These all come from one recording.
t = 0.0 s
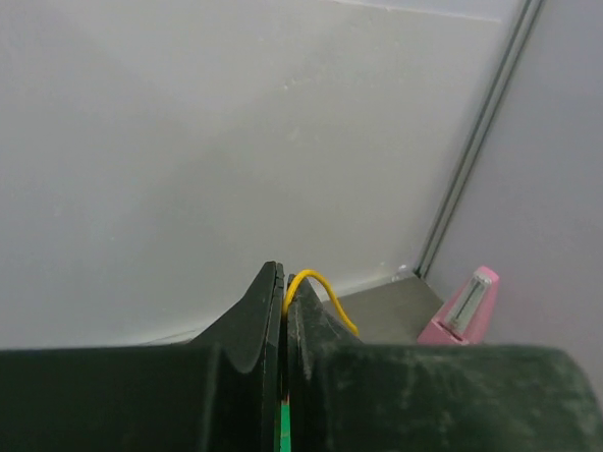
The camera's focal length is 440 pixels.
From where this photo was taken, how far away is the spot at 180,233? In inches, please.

It's about 27.6 in away.

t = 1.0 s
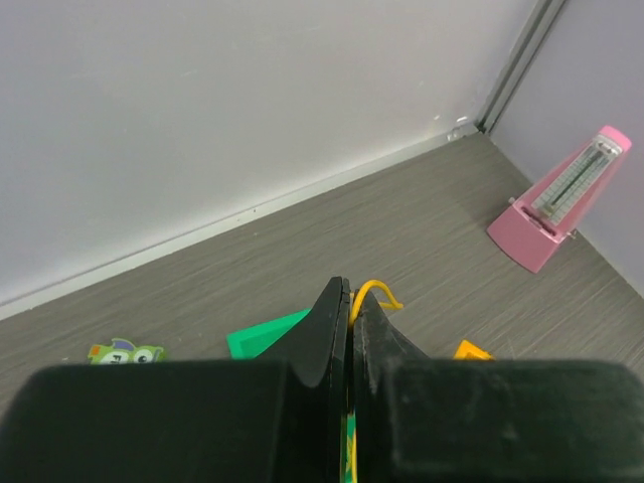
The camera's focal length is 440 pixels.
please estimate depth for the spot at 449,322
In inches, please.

It's roughly 21.0 in from the lens.

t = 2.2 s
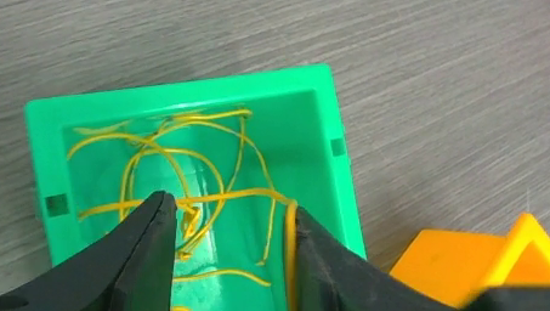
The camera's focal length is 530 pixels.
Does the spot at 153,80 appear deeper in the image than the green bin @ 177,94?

Yes.

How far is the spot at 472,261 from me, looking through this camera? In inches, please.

It's 10.9 in away.

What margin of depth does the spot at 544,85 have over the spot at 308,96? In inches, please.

Estimated 7.3 in.

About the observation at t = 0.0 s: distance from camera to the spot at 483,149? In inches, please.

36.1 in or so.

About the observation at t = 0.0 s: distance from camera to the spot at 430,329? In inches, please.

The camera is 34.0 in from the spot at 430,329.

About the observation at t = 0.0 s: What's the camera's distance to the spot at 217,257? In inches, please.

It's 30.2 in away.

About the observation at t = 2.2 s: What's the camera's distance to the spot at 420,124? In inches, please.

13.6 in from the camera.

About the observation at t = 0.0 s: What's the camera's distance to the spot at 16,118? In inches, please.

19.4 in, roughly.

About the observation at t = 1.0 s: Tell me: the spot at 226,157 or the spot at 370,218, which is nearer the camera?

Looks like the spot at 226,157.

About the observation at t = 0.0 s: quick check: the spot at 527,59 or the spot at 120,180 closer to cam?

Should be the spot at 120,180.

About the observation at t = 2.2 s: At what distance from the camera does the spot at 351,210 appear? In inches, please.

Approximately 8.6 in.

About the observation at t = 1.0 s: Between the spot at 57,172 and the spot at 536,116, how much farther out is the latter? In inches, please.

Around 10.9 in, I think.

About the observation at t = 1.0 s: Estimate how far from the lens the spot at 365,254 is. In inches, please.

22.6 in.

